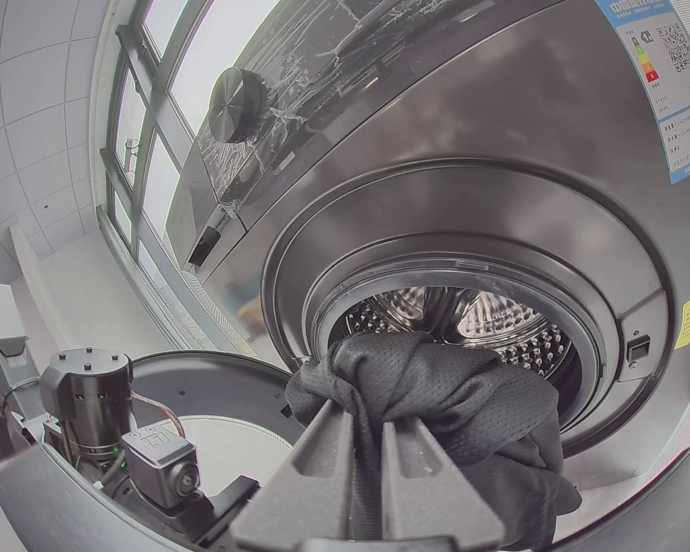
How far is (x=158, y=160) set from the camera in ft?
4.905

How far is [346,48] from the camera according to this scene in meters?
0.097

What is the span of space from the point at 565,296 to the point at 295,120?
0.222 m

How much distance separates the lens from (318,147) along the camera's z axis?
0.476 ft

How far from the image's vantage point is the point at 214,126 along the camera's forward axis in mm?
161

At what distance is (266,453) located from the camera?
0.913 feet

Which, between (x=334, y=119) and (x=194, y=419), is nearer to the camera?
(x=334, y=119)

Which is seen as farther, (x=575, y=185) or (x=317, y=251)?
(x=317, y=251)

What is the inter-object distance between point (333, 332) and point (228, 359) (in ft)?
0.501

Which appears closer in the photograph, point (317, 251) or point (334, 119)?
point (334, 119)

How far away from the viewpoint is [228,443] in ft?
0.857

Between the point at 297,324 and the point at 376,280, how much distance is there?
14.3 cm

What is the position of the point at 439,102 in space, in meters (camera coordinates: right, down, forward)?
(0.049, -0.092, 0.101)

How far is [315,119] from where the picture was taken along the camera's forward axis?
0.133 metres

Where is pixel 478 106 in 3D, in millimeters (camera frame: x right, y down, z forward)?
(68, -87, 93)

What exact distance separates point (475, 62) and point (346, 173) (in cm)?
10.2

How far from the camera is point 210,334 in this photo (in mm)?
2211

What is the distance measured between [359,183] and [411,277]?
0.260ft

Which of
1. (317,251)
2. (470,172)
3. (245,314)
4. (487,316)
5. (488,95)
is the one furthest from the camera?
(487,316)

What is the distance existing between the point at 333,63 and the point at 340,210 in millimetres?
98

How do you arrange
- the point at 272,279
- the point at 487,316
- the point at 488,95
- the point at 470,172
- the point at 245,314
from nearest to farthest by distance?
the point at 488,95, the point at 470,172, the point at 272,279, the point at 245,314, the point at 487,316

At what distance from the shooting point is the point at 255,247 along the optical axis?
23.5 centimetres

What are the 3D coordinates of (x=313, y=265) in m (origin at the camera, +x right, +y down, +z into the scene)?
(-0.030, -0.010, 0.221)
